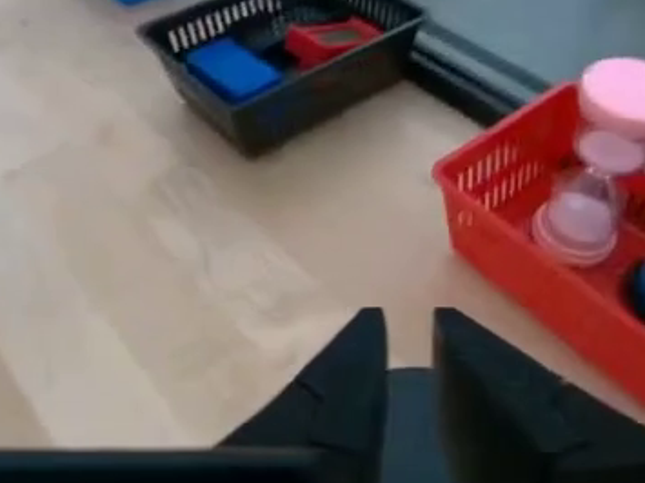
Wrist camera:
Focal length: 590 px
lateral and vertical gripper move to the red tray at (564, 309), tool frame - Right by 9 centimetres and down by 7 centimetres.
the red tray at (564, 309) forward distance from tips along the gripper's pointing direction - 14 centimetres.
